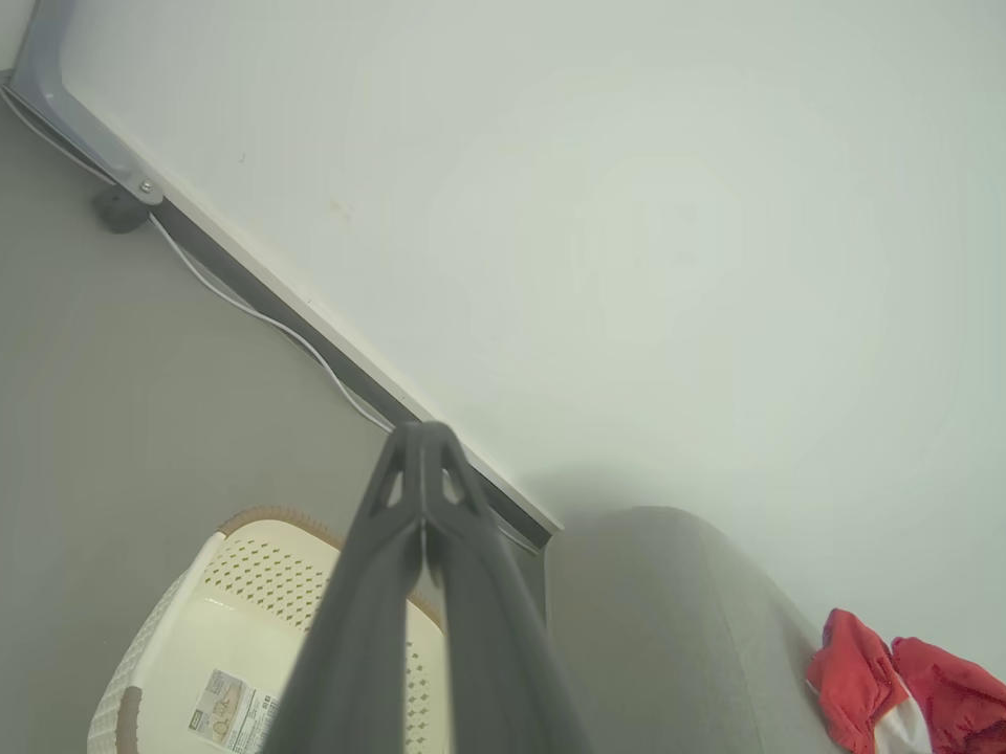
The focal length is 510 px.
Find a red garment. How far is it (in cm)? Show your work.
Location: (852, 673)
Endpoints: (819, 696), (892, 664)
Size in the image = √((892 − 819)² + (696 − 664)²) = 80 px
Actual size ≈ 8.7 cm
Distance = focal length × actual size ÷ size in the image = 510 × 8.7 ÷ 80 = 55.5 cm
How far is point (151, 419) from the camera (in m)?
0.590
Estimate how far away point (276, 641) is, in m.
0.549
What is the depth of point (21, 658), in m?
0.400
